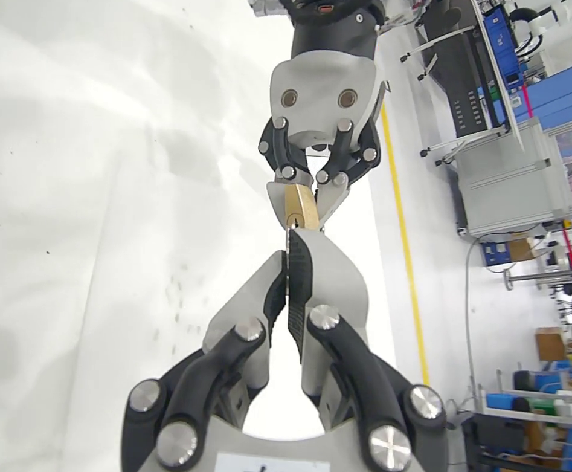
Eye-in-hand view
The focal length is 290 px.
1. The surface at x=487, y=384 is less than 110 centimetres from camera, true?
no
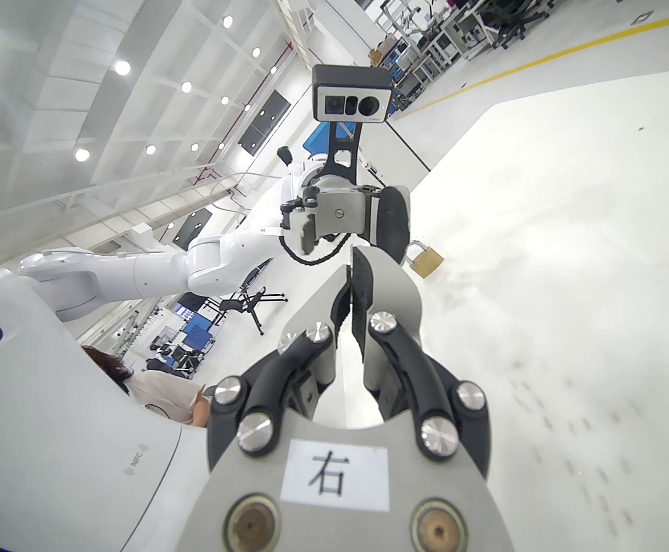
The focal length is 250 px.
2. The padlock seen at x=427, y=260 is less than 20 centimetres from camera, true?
no
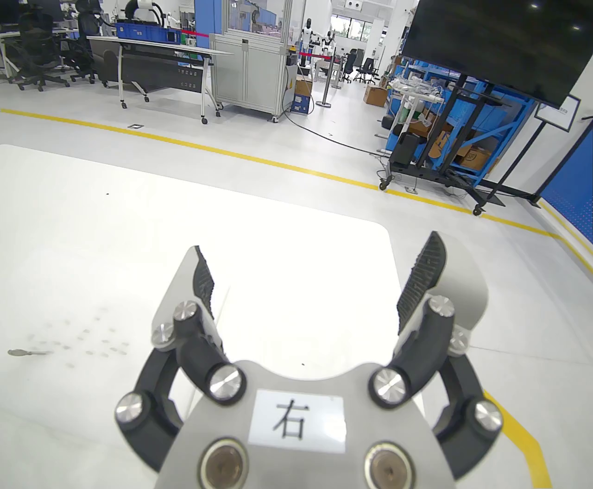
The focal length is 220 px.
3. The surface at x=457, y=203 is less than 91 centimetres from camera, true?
no
